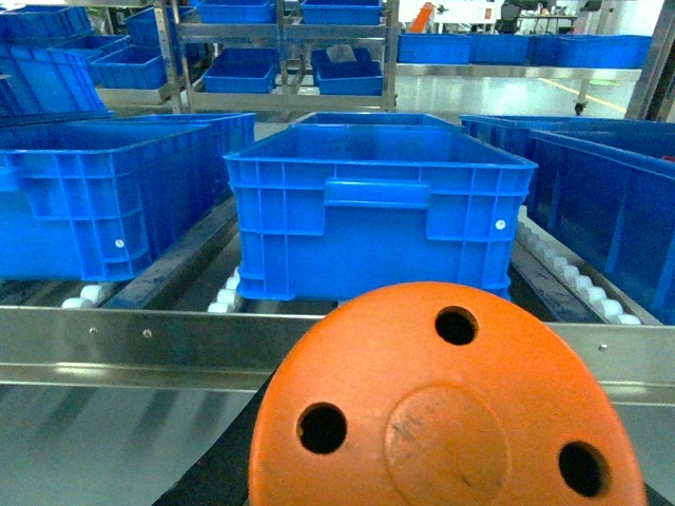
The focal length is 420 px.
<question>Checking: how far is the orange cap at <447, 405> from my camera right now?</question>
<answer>7.1 cm</answer>
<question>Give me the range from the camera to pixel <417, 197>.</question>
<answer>41.6 cm</answer>
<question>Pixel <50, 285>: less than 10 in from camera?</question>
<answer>no</answer>
